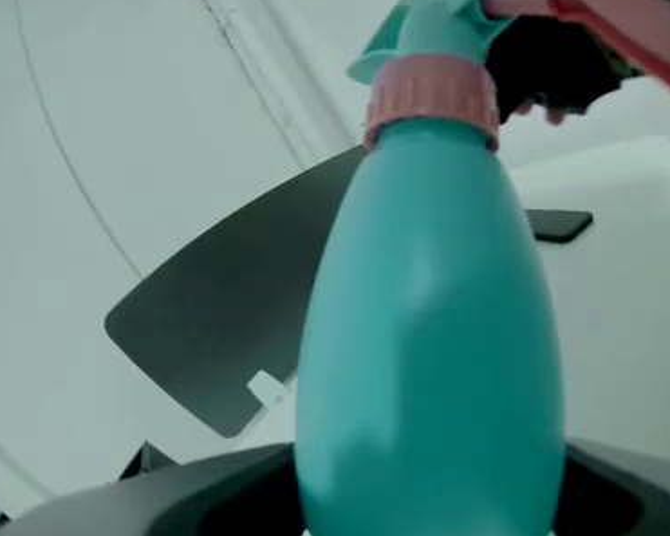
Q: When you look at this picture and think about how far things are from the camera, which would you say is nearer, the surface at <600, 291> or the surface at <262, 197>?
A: The surface at <600, 291>
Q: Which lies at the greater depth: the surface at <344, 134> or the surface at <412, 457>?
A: The surface at <344, 134>
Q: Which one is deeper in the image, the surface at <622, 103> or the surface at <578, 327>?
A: The surface at <622, 103>
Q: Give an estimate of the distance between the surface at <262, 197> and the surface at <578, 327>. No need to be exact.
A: Approximately 44 centimeters
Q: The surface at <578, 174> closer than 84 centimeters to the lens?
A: Yes
